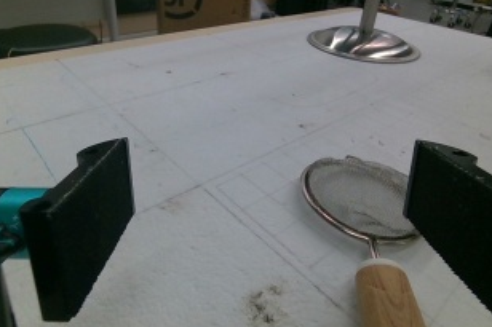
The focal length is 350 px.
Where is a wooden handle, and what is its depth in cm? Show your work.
Location: (388, 305)
Opposite edges: (358, 301), (413, 292)
Apparent size = sqrt((413 - 358)**2 + (301 - 292)**2) = 56 px
True size ~ 2.1 cm
Distance = focal length * true size / apparent size = 350 * 2.1 / 56 = 13.1 cm
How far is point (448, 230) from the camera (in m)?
0.084
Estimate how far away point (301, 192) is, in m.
0.203
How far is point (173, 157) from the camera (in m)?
0.229
